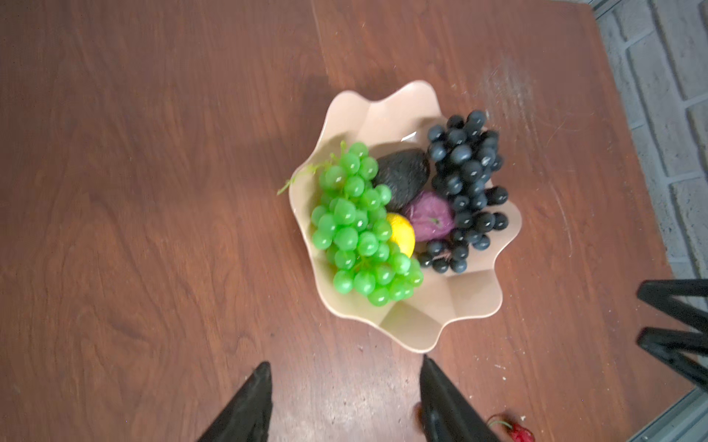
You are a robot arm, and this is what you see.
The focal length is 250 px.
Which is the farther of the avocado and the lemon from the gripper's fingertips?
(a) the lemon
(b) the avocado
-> (b) the avocado
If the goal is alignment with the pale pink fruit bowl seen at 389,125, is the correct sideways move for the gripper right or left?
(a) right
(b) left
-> (a) right
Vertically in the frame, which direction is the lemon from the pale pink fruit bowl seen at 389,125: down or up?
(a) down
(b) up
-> (a) down
